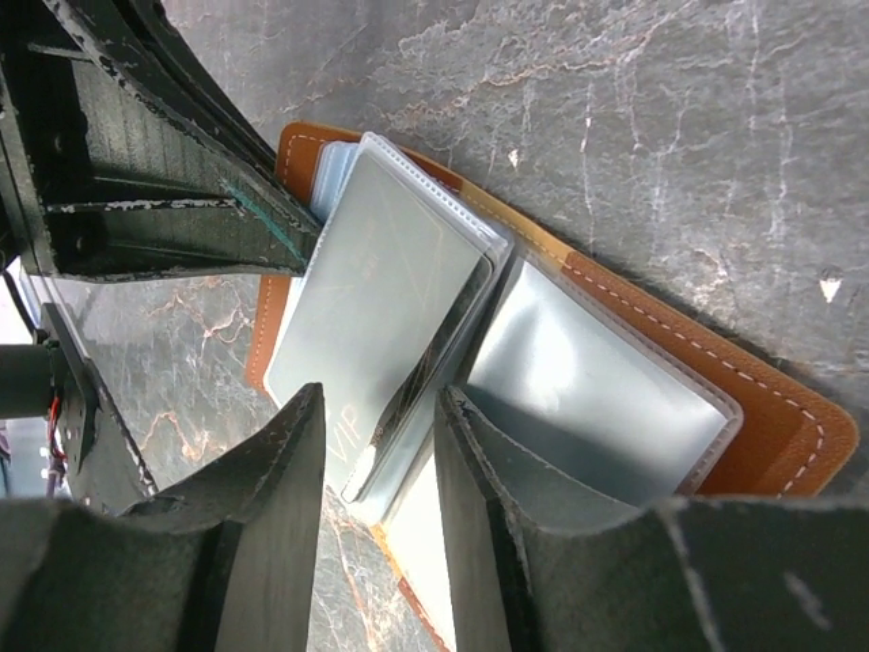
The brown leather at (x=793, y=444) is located 0.09 m from the end effector's fingertips.
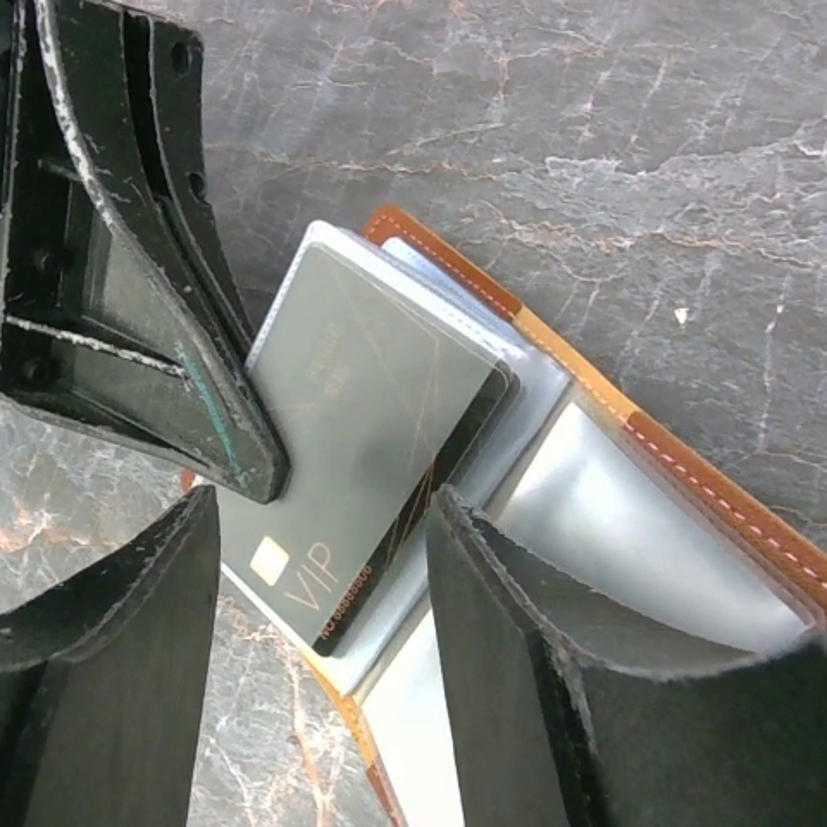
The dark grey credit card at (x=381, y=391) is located 0.03 m from the end effector's fingertips.
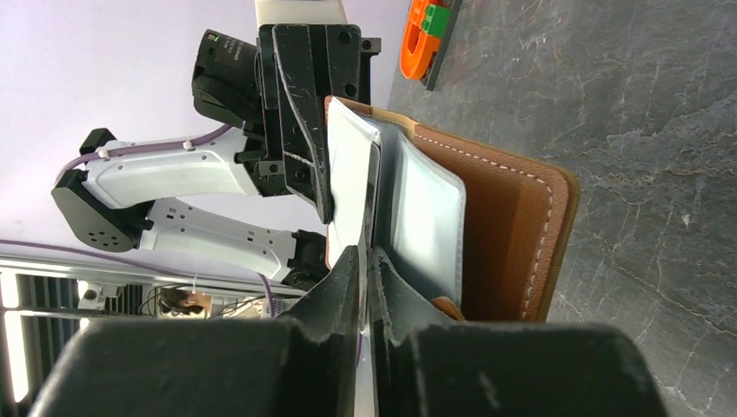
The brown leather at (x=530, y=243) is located 0.07 m from the end effector's fingertips.
